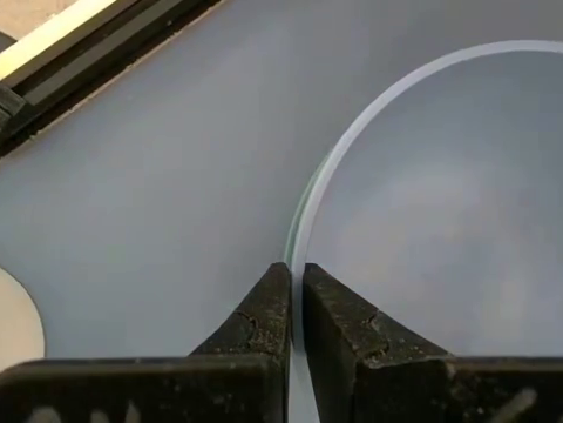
Prompt: Judging from the image, how far is the point at <158, 156> from the point at <130, 295>? (in inches) Round it.
Response: 3 inches

Prompt: Judging from the image, how far is the point at <334, 390> from the point at <207, 48>? (in inches) Round it.
Response: 7 inches

Prompt: Judging from the image, how far is the point at <34, 282> from the point at <316, 26>? (in inches) Round it.
Response: 8 inches

Prompt: Which one is more distant from the lens: the point at <34, 282> or the point at <374, 201>?
Response: the point at <34, 282>

